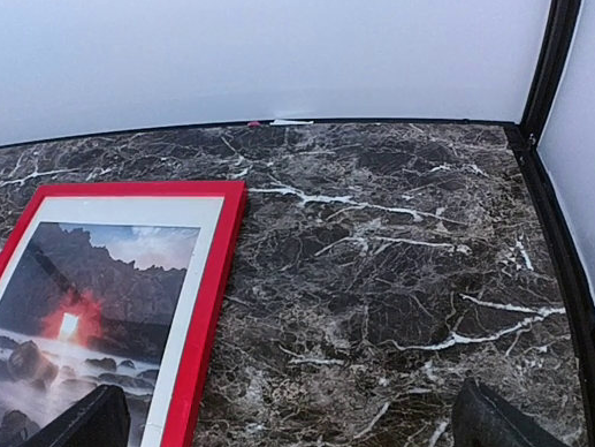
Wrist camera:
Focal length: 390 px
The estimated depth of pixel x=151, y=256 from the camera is 0.42 m.
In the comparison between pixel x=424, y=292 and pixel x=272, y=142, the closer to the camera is pixel x=424, y=292.
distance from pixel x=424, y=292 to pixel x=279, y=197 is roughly 0.20 m
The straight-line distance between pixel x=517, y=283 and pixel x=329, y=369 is 0.21 m.
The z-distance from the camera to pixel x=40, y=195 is 0.50 m.
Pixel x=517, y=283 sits 0.36 m from the camera.
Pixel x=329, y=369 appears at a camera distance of 0.33 m.
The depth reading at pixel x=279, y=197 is 0.47 m.
